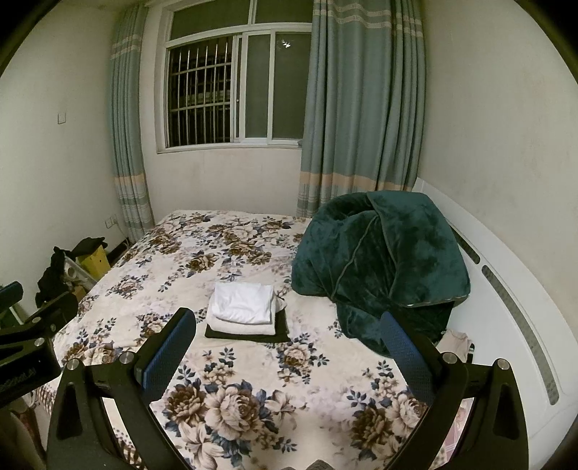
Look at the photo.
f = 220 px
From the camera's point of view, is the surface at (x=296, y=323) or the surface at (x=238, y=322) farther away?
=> the surface at (x=296, y=323)
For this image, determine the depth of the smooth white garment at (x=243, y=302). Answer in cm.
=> about 94.3 cm
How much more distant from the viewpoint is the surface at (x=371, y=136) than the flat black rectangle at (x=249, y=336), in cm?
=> about 68.4 cm
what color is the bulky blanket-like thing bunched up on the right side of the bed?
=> Dark teal
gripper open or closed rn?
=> Open, fingers wide apart
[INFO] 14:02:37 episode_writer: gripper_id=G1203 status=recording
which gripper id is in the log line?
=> G1203
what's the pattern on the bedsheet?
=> It has a print of large flowers and leaves on a pale background.
